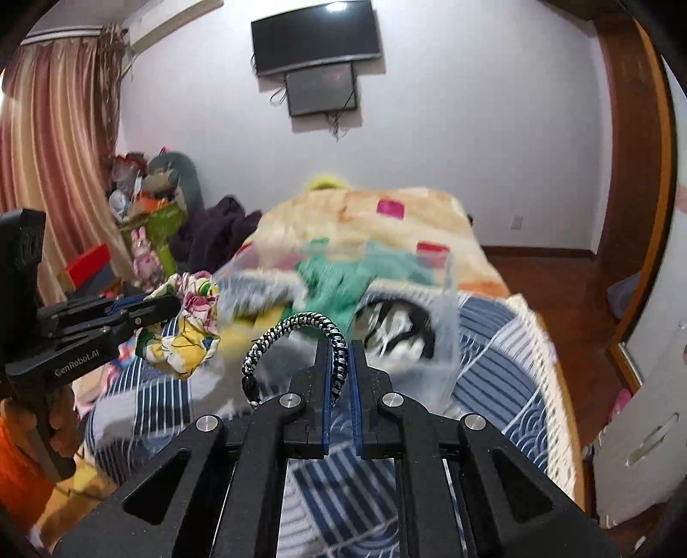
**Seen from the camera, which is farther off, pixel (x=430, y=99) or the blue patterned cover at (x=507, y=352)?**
pixel (x=430, y=99)

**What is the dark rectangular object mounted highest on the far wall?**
It is a flat-screen television.

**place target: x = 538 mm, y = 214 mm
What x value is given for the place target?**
The x value for the place target is 538 mm.

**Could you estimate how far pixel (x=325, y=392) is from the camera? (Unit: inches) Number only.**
3.4

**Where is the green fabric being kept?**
The green fabric is in a clear plastic box.

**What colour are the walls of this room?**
White

